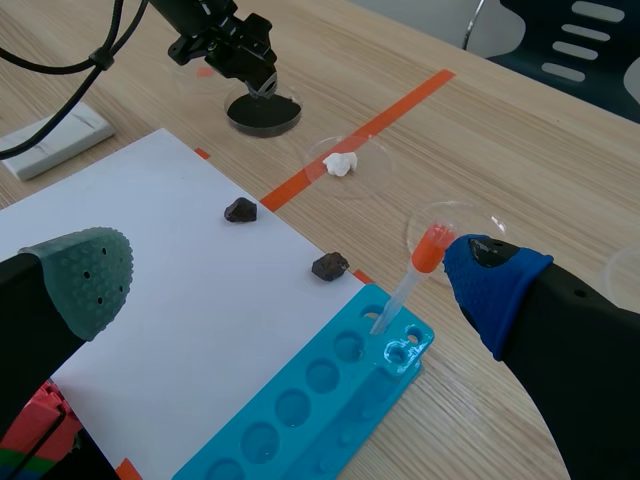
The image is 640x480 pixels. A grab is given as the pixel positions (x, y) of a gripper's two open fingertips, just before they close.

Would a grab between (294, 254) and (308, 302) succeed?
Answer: No

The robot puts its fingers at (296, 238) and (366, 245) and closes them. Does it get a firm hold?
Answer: No

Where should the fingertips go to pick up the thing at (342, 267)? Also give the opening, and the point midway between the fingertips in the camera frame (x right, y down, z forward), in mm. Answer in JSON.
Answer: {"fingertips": [[323, 251], [338, 290]], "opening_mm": 40, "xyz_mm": [4, 27, 326]}

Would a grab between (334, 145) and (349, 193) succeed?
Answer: Yes

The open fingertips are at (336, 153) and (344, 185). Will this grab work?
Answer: Yes

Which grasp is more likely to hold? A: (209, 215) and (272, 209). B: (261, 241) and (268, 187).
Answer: A

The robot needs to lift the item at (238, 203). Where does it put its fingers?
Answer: [[241, 192], [242, 234]]

